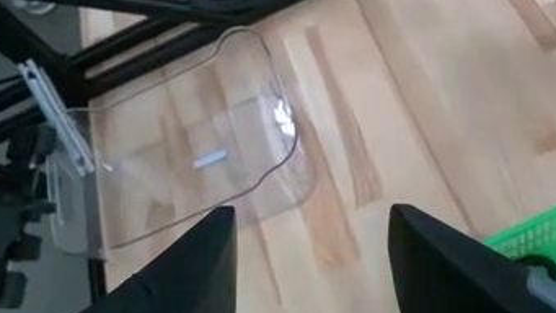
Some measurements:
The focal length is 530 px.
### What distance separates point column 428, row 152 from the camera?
approximately 20.4 in

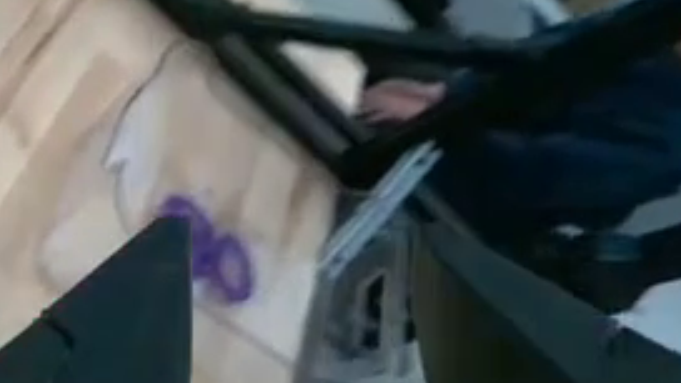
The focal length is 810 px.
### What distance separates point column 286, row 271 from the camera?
approximately 27.6 in

